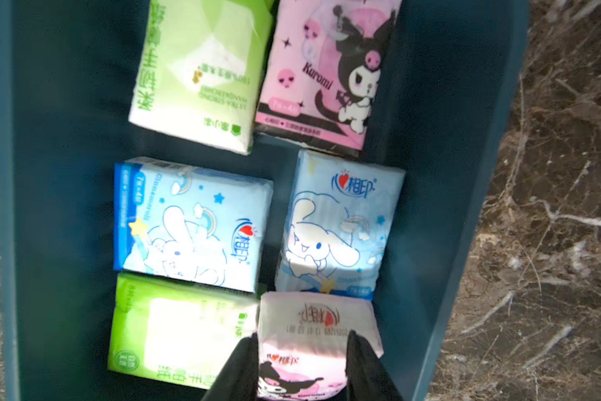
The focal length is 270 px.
The arm nudges the pink packet at 339,5 directly toward the green packet at 201,67. In which image direction does the pink packet at 339,5 move, right or left?
a) right
b) left
b) left
Counting pixel columns from the left edge, does the pink packet at 339,5 sit in a higher-numbered column than the green packet at 201,67?
a) yes
b) no
a) yes
